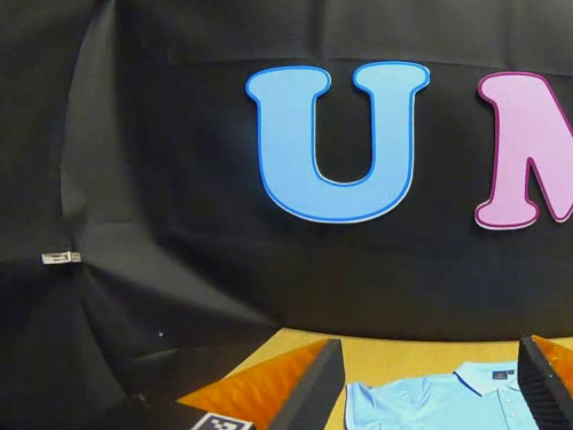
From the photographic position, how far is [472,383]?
1.731ft

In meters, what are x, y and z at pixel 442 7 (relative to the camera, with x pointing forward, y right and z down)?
(0.504, 0.242, -0.416)

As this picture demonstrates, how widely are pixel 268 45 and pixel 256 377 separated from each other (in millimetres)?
650

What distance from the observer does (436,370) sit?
60.2 cm

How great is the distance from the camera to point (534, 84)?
46.8 cm

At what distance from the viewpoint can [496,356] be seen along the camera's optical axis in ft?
1.98

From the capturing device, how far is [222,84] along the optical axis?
66.8 centimetres

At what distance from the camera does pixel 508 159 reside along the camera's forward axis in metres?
0.51

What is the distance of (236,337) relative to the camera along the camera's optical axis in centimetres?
83.9

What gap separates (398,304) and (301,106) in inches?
18.36

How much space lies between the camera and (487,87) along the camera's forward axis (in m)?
0.50

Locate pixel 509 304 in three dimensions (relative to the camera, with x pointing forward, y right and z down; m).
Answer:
(0.592, 0.409, 0.211)

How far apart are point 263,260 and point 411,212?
1.049ft

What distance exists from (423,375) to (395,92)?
586 millimetres

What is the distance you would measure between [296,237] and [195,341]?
416 mm

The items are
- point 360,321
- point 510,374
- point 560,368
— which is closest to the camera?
point 560,368

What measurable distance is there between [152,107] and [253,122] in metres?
0.26

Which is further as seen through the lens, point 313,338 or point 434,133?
point 313,338

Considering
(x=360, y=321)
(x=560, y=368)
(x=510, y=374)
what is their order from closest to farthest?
(x=560, y=368), (x=510, y=374), (x=360, y=321)

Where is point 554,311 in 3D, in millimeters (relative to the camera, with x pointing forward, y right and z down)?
(558, 499, 238)

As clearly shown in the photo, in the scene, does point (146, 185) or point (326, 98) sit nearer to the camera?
point (326, 98)

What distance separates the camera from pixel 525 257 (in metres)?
0.55

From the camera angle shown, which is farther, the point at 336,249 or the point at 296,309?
the point at 296,309
